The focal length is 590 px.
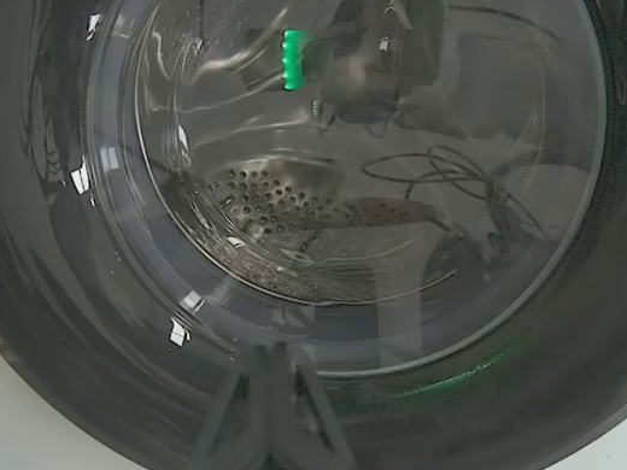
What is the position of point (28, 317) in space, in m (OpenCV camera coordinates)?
(-0.165, 0.048, 0.331)

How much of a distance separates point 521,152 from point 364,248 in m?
0.109

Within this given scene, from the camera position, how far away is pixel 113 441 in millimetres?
369

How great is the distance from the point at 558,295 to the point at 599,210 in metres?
0.053

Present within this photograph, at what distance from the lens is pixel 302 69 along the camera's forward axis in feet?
1.129

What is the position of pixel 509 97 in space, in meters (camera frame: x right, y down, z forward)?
(0.108, -0.076, 0.333)

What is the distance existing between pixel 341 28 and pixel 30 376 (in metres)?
0.276

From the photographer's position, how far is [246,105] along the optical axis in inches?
13.88

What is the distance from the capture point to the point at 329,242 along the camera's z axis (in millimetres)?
381

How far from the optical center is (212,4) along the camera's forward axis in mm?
324

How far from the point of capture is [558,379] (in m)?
0.342

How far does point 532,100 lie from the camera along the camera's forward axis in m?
0.330

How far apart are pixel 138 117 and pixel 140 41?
4.4 cm

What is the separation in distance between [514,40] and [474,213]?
0.099 m

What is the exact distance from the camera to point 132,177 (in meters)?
0.356

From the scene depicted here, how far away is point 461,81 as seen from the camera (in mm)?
335

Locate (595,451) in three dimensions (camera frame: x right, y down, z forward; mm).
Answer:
(189, 146, 398)

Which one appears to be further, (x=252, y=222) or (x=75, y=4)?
(x=252, y=222)

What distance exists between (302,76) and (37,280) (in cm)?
19.2
